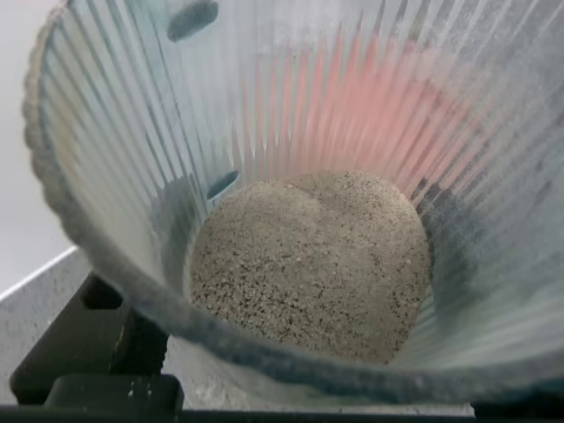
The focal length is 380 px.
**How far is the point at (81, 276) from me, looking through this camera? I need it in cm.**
36.7 centimeters

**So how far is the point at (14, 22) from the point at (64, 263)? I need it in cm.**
24.1 centimeters

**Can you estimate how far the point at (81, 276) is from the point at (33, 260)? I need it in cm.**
5.9 centimeters

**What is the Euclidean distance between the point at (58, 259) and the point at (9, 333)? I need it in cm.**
8.5 centimeters

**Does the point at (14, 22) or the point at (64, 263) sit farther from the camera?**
the point at (64, 263)

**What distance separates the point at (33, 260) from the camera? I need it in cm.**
37.7 centimeters

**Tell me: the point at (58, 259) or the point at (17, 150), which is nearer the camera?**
the point at (17, 150)

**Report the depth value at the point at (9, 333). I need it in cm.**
37.0 centimeters

